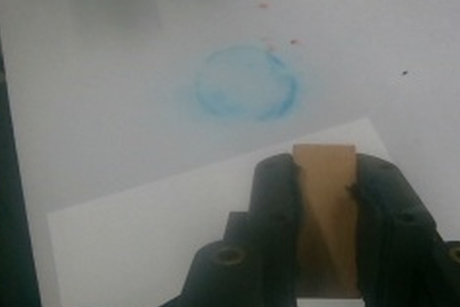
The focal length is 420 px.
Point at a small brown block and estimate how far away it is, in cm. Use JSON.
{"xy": [327, 162], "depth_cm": 10.1}
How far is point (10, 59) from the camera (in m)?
0.200
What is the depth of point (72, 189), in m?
0.175
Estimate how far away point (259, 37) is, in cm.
21.7
